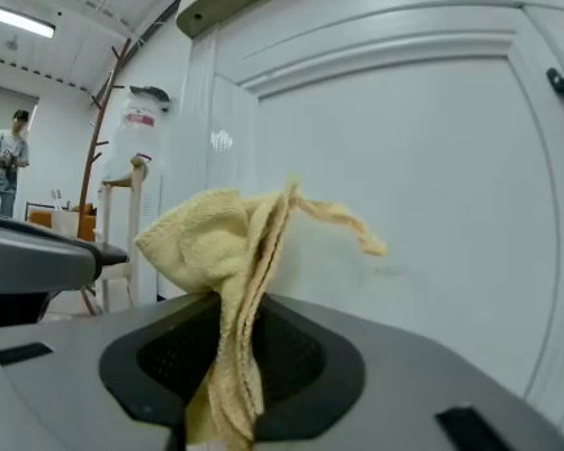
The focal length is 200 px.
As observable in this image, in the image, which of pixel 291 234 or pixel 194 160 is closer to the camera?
pixel 291 234

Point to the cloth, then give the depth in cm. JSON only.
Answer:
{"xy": [228, 256], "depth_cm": 9.6}

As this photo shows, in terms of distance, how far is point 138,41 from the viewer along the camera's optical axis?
4.474ft

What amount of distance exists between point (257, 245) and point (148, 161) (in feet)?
3.88

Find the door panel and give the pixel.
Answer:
[437, 205]

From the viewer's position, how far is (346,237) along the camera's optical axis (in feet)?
0.39

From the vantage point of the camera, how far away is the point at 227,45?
0.493ft

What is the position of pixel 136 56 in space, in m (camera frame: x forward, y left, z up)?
(1.473, 1.728, 2.090)

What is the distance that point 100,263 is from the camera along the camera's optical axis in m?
0.09

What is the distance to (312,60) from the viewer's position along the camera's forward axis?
0.389 feet

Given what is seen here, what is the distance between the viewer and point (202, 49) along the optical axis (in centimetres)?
16.5

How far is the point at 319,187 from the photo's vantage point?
0.408 feet

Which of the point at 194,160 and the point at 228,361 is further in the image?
the point at 194,160

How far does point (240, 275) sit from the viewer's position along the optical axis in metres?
0.09

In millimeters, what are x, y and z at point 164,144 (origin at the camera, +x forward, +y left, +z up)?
(970, 693, 478)

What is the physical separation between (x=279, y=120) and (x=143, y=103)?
48.59 inches

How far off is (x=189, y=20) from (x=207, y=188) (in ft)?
0.73

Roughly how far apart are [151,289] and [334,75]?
123.8 cm

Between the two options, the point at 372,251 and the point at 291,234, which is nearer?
the point at 372,251
